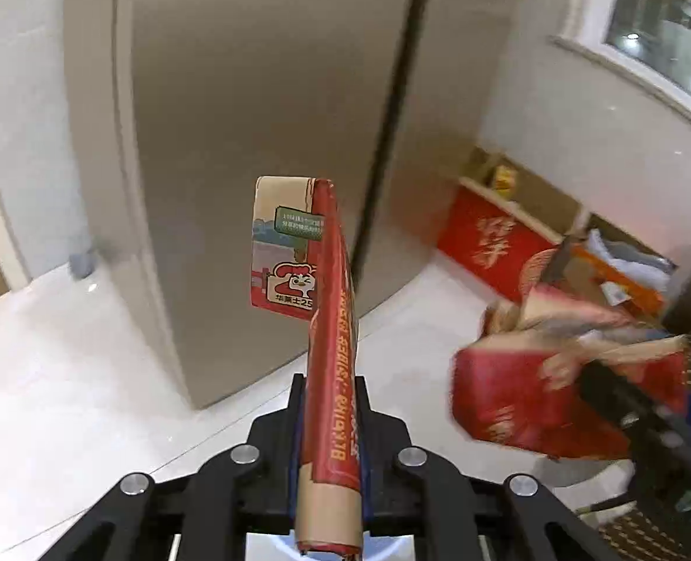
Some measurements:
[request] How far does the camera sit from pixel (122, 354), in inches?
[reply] Close to 31.1 in.
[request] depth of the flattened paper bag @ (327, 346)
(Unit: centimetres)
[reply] 9.8 cm, roughly.
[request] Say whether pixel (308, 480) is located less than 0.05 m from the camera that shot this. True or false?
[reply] false
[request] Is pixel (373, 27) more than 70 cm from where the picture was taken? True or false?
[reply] false
